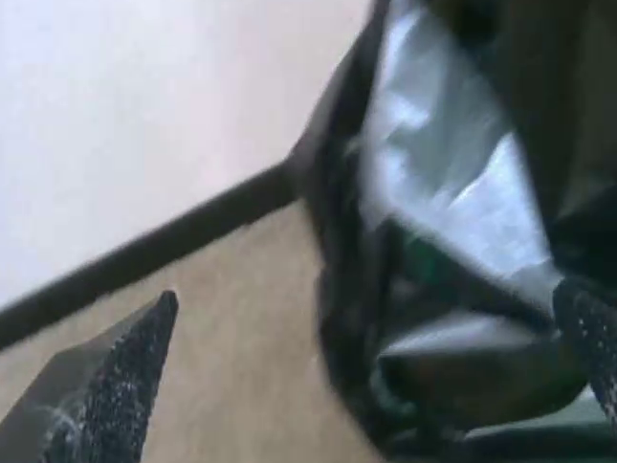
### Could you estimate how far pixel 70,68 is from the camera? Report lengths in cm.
53.7 centimeters

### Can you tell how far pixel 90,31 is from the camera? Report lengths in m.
0.523 meters

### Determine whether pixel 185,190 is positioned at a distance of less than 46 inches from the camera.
yes

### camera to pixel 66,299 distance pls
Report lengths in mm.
686 millimeters

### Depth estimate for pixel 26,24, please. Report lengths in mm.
504 millimeters

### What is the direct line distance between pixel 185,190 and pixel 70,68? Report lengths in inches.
7.1 inches

